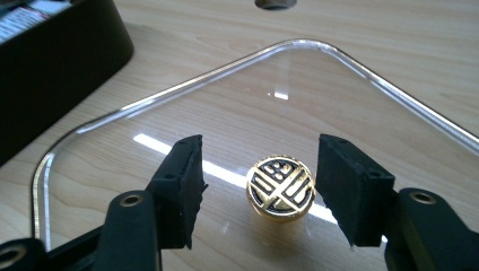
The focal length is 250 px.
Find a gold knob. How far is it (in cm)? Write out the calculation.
Position in the image: (280, 186)
Endpoints: (246, 189), (314, 189)
Size in the image = 314 − 246 = 68 px
Real size ≈ 3.1 cm
Depth = focal length × real size / size in the image = 250 × 3.1 / 68 = 11.4 cm
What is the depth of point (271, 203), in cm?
11.1
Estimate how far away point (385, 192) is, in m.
0.069
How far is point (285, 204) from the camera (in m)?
0.110
